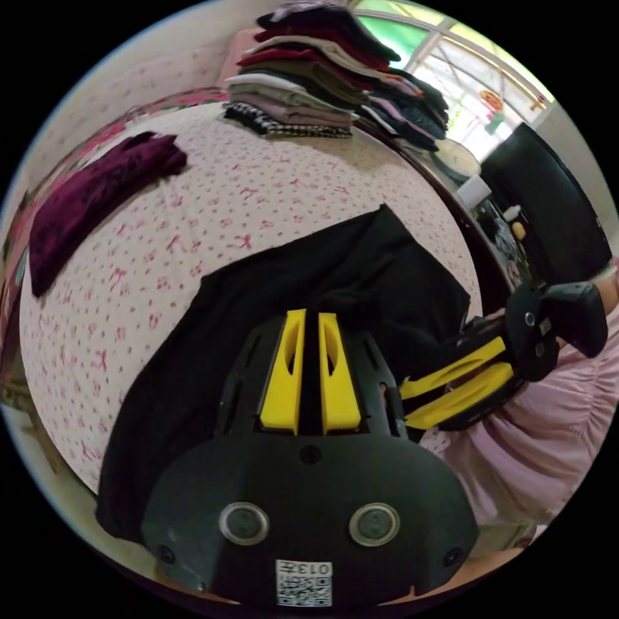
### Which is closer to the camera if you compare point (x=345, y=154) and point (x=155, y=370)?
point (x=155, y=370)

